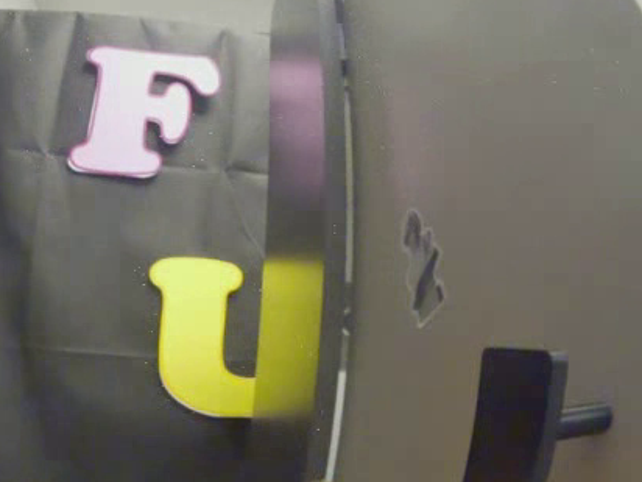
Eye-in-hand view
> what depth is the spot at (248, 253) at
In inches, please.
Approx. 40.4 inches
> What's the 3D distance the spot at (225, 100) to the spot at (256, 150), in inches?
Approx. 6.6 inches
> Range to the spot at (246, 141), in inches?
Approx. 44.3 inches
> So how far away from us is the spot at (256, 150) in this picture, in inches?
Approx. 44.3 inches
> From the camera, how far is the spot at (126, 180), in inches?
Approx. 38.3 inches
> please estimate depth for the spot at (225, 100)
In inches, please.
Approx. 45.0 inches
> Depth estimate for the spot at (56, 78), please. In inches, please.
Approx. 38.8 inches
